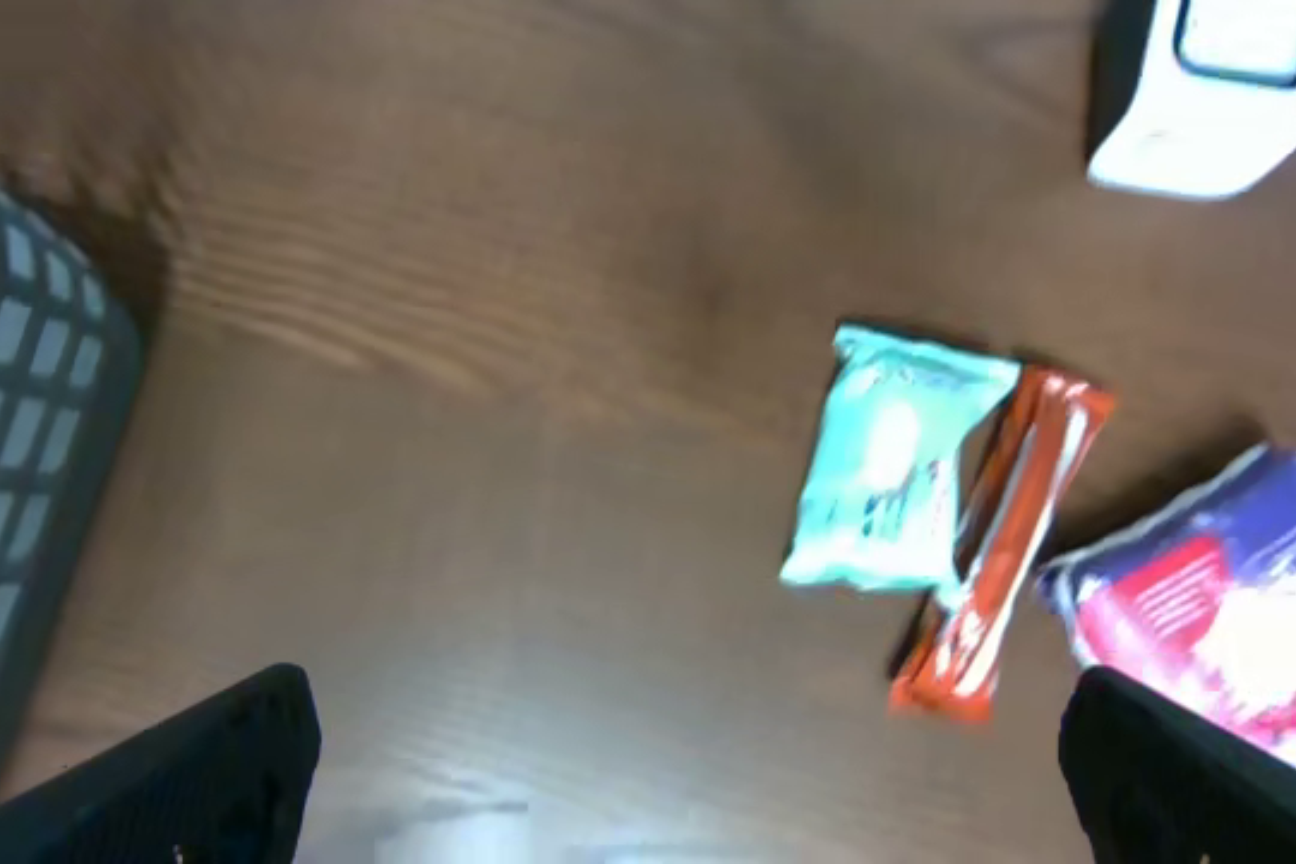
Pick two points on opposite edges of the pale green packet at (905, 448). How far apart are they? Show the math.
Real size ~ 12.1 cm
Edge pixels: (873, 589), (930, 341)
Size in pixels = sqrt((930 - 873)**2 + (589 - 341)**2) = 254 px
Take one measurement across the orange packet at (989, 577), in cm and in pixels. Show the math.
Real size ~ 17.2 cm
Edge pixels: (936, 711), (1071, 374)
Size in pixels = sqrt((1071 - 936)**2 + (711 - 374)**2) = 363 px
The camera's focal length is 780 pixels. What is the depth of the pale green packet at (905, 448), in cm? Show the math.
Depth = focal length * real size / size in pixels = 780 * 12.1 / 254 = 37.2 cm
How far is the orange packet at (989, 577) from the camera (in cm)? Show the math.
Depth = focal length * real size / size in pixels = 780 * 17.2 / 363 = 37.0 cm
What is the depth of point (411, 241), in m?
0.393
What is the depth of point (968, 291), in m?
0.406
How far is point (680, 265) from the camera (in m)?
0.399
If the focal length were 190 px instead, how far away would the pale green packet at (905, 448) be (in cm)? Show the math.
Depth = focal length * real size / size in pixels = 190 * 12.1 / 254 = 9.1 cm
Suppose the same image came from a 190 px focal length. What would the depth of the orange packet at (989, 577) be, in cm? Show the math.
Depth = focal length * real size / size in pixels = 190 * 17.2 / 363 = 9.0 cm
